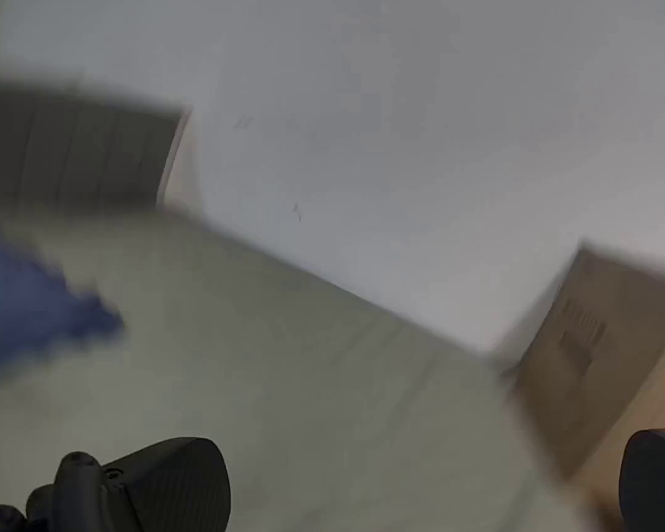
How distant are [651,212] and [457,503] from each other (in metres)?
1.154

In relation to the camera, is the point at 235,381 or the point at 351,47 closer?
the point at 235,381

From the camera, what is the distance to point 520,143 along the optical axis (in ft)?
3.170

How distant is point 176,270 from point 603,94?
1.383m

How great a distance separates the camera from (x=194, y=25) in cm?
120.3

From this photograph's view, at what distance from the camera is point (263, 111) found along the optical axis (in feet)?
3.886

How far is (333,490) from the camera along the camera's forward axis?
0.403 metres

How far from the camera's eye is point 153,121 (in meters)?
1.106

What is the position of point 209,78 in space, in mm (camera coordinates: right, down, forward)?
(-509, -708, 1220)

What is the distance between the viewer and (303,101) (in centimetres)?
114.1

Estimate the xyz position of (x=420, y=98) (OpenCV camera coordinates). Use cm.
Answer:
(26.1, -54.4, 103.4)

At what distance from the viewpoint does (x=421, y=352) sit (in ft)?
3.044

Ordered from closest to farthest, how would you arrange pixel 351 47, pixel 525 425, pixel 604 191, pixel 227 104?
1. pixel 525 425
2. pixel 604 191
3. pixel 351 47
4. pixel 227 104

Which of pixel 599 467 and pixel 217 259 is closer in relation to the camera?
pixel 599 467

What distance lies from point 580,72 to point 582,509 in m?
1.276

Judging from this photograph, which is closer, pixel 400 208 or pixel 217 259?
pixel 217 259

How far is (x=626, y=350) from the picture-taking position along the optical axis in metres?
0.530

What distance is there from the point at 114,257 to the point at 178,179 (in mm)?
689

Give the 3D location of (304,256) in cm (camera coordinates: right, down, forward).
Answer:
(-9.8, -3.2, 122.8)

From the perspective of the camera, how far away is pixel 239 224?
127.7cm

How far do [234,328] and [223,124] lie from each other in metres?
0.873

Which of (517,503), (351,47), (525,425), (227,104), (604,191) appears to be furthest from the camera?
(227,104)

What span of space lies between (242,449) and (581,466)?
62.2 centimetres
